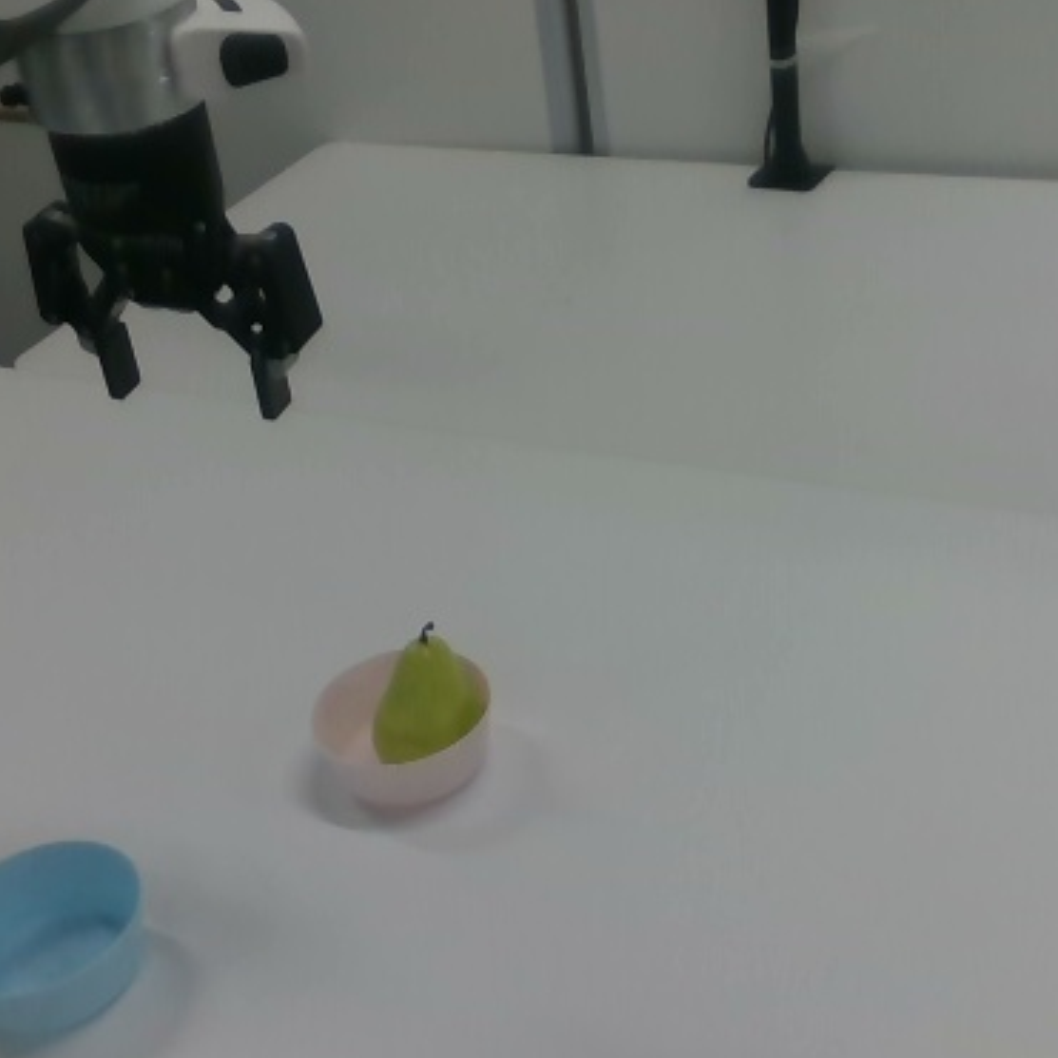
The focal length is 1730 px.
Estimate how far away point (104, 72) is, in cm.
76.7
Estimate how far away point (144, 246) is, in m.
0.855
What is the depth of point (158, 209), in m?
0.816
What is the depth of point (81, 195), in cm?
81.7
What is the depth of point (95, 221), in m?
0.822
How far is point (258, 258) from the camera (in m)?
0.831
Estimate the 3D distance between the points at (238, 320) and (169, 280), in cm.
3.8
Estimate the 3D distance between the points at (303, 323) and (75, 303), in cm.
13.3
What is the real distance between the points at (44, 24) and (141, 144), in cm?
10.0
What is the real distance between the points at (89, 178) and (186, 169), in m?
0.045
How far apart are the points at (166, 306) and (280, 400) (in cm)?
7.4
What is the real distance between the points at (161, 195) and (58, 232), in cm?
9.4
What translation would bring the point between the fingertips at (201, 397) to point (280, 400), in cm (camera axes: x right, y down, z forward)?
4.7, 0.4, -2.9
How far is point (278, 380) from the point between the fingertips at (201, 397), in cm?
6.0
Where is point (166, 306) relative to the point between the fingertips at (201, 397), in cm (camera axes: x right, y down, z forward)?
-0.8, -4.2, -4.6
